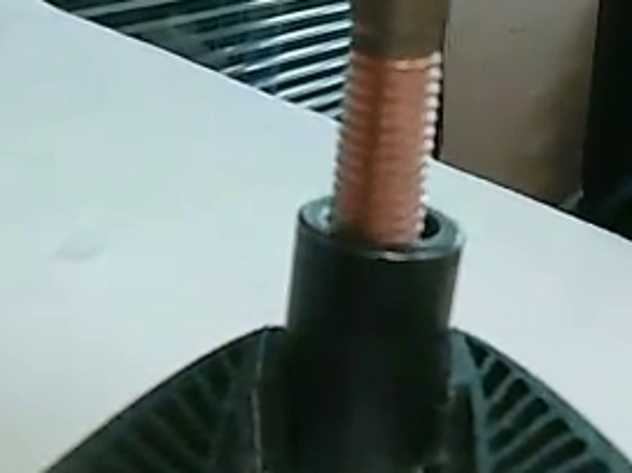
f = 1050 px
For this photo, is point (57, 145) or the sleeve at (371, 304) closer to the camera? The sleeve at (371, 304) is nearer the lens.
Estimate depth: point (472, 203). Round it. Around 51cm.
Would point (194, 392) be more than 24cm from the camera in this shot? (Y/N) N
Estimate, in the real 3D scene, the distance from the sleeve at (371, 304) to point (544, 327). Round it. Somewhere around 32cm.
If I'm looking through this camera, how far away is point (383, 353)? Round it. Estimated at 12cm.
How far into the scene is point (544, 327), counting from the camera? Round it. It's about 42cm away.
